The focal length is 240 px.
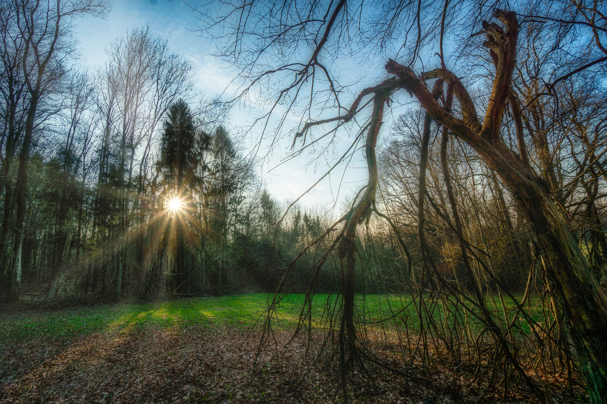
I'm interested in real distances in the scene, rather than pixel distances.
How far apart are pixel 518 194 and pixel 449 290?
0.98m

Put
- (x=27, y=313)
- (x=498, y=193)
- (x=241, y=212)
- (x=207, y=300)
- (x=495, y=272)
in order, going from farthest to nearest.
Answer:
(x=241, y=212), (x=207, y=300), (x=27, y=313), (x=498, y=193), (x=495, y=272)

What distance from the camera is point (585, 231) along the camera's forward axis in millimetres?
2629

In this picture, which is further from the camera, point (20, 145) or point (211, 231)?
point (211, 231)

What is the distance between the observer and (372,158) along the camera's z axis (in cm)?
210

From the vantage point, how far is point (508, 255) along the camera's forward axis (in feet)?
25.9

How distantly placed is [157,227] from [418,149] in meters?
12.6

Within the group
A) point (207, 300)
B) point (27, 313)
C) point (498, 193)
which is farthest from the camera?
point (207, 300)

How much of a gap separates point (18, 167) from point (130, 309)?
6955mm

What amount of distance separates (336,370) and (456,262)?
2.82 m

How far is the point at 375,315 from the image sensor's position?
7625mm

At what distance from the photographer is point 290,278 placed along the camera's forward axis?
2418mm

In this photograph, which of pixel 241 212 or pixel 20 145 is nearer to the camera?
pixel 20 145

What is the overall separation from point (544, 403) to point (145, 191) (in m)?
15.1

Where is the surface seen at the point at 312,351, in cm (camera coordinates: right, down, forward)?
(13, 222, 352)

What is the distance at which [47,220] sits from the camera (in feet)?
43.8

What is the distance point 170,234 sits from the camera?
12625mm

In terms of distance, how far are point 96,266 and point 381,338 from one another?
12.4 metres

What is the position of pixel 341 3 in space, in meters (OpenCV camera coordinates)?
(0.33, -1.73, 2.07)

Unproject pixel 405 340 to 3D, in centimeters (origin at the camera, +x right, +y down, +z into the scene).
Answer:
(194, 265, 454)

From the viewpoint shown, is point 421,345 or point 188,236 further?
point 188,236

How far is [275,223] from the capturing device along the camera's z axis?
2.38 meters

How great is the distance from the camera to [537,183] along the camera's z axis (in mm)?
1978
